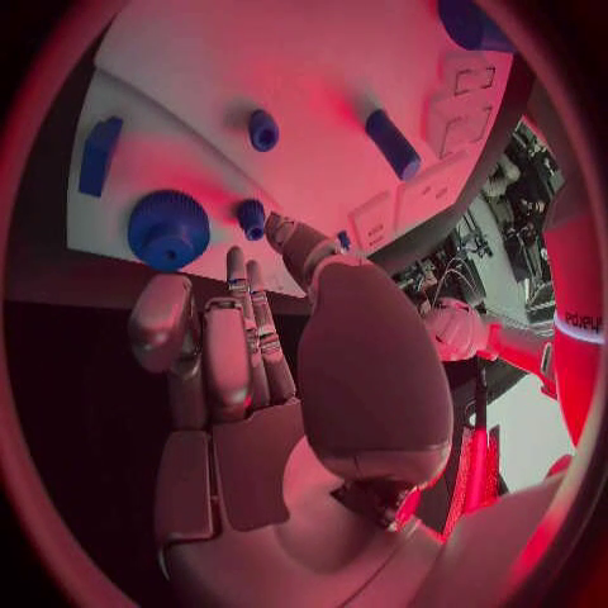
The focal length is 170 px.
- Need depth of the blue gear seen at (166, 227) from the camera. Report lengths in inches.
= 3.4
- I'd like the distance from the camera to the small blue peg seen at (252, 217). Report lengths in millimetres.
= 115
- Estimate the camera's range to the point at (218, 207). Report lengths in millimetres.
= 111
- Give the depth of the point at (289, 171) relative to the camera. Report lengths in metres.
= 0.100
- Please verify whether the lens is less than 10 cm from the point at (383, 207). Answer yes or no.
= No.
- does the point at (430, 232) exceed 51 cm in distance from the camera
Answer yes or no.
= No.
